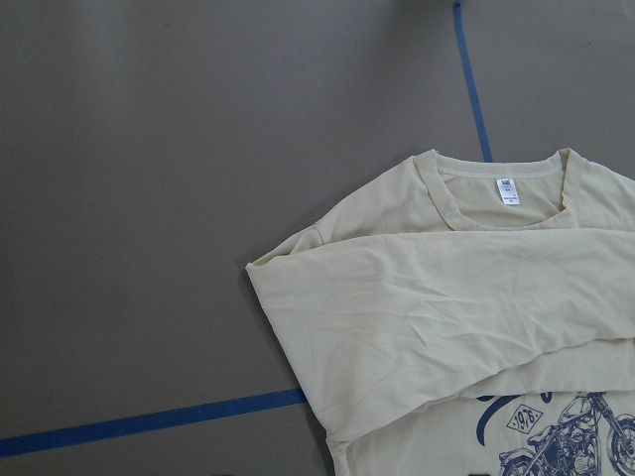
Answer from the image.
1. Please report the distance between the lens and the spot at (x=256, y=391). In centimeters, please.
30.9 cm
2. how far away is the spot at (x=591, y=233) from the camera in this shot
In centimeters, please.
44.6 cm
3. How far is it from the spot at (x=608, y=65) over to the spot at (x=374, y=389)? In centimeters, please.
47.1 cm
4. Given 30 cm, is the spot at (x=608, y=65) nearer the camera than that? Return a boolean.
False
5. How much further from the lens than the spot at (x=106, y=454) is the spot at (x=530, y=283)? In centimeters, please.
13.6 cm
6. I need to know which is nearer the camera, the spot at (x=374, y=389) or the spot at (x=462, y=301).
The spot at (x=374, y=389)
